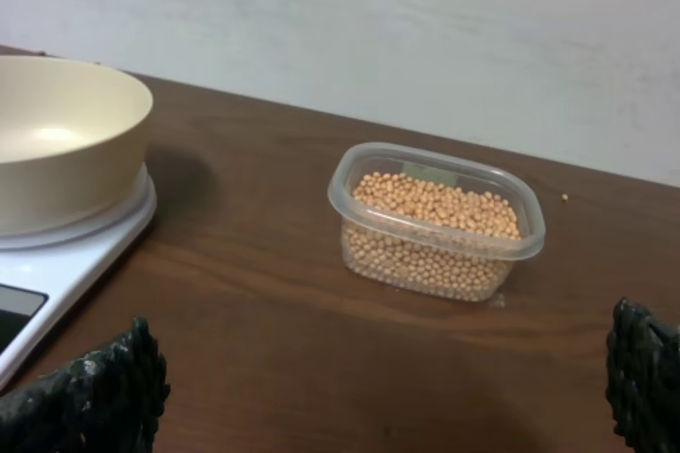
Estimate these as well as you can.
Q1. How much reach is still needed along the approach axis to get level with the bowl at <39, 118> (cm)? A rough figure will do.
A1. 28 cm.

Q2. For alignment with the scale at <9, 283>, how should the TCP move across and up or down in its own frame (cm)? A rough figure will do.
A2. Left: 22 cm / down: 8 cm.

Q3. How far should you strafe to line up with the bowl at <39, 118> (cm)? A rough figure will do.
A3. Left: 27 cm.

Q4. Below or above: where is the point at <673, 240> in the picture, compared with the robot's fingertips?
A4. Above.

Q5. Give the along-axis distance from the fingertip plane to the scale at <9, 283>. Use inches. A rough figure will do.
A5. 6 in.

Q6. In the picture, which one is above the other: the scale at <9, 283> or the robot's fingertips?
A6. The scale at <9, 283>.

